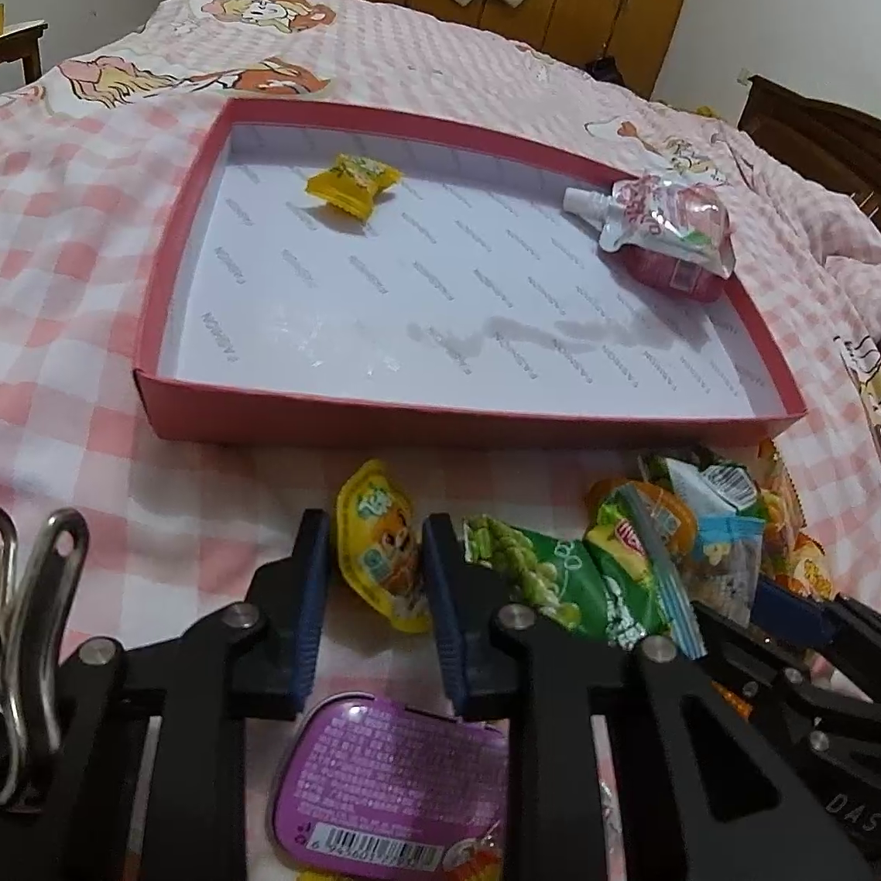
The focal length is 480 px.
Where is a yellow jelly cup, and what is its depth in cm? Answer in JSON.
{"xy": [384, 545], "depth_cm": 11.0}
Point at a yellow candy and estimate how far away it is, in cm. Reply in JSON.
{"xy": [354, 183], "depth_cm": 18.6}
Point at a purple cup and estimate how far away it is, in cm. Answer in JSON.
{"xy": [392, 781], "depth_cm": 8.2}
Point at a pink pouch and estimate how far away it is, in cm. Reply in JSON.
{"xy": [670, 231], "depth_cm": 19.7}
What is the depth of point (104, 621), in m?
0.10
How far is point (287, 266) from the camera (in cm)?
17.5
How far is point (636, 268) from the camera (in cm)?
21.8
